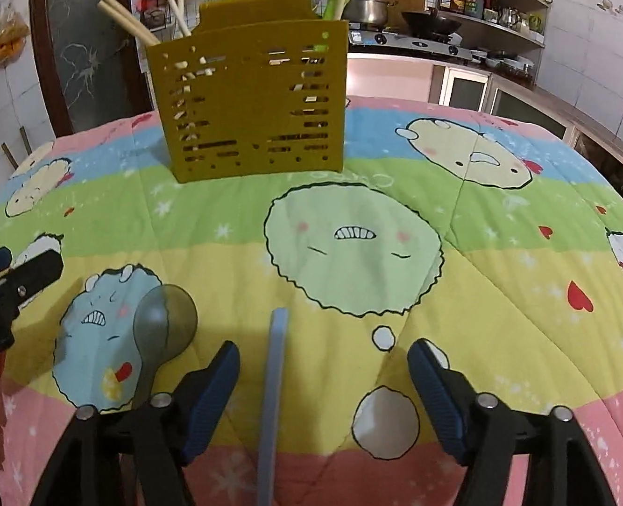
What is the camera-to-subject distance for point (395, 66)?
1.029 metres

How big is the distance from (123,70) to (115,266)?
5.171 feet

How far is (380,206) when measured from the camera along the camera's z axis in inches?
7.89

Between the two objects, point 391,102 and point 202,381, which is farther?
point 391,102

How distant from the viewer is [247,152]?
0.227 metres

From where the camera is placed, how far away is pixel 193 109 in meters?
0.195

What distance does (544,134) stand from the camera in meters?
0.326

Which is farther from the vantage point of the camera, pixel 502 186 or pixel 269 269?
pixel 502 186

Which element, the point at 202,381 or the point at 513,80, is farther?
the point at 513,80

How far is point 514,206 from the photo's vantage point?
0.197m

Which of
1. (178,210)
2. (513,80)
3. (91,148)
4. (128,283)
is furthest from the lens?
(513,80)

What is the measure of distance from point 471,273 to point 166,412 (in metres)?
0.170

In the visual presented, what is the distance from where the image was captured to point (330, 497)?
0.081 metres

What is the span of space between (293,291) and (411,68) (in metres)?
1.321

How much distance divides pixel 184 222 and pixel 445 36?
1575 millimetres

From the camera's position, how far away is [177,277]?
160 mm

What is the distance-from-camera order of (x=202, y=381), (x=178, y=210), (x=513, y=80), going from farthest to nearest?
(x=513, y=80), (x=178, y=210), (x=202, y=381)

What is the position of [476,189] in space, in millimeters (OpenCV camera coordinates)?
(140, -56, 213)

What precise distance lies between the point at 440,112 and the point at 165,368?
415mm

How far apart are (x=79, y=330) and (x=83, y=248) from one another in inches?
3.28

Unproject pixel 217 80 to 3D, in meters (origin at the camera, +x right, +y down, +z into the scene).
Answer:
(-0.071, -0.130, 0.180)

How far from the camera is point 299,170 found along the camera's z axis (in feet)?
0.796

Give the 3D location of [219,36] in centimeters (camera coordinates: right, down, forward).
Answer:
(-6.7, -15.5, 15.5)
